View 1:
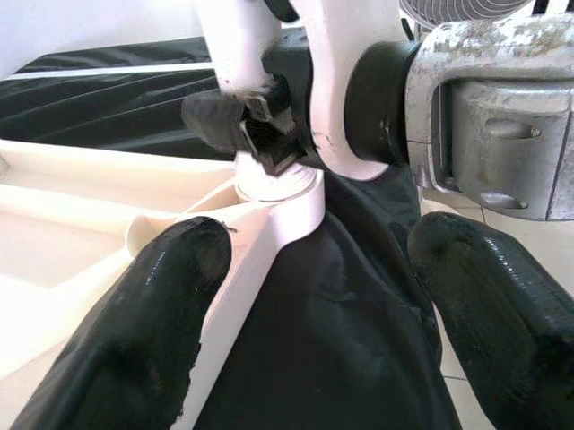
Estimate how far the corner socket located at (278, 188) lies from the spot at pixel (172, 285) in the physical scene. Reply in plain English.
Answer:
Just about 207 mm.
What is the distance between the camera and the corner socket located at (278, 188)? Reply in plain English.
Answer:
I'd estimate 274 mm.
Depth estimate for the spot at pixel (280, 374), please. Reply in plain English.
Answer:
The spot at pixel (280, 374) sits about 239 mm away.
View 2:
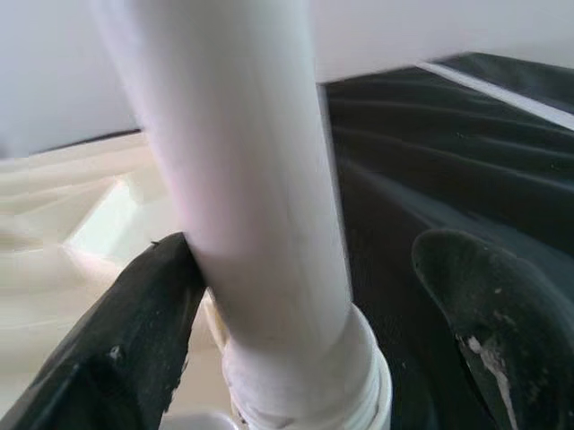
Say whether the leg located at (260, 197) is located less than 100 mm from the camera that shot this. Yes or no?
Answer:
Yes.
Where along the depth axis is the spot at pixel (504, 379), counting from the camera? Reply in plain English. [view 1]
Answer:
It's roughly 65 mm from the lens.
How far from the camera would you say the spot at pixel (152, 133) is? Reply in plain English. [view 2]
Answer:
It's 66 mm away.
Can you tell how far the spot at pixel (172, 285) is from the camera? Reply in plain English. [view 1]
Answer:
I'd estimate 70 mm.
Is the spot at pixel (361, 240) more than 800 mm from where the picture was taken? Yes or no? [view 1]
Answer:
No.
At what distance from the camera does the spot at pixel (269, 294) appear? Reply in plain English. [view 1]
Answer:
Approximately 287 mm.
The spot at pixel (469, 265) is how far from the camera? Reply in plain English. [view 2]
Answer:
Somewhere near 77 mm.
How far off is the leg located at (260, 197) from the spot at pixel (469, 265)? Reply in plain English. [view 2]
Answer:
47 mm
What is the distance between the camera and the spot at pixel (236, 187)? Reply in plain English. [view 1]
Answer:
Estimated at 302 mm.
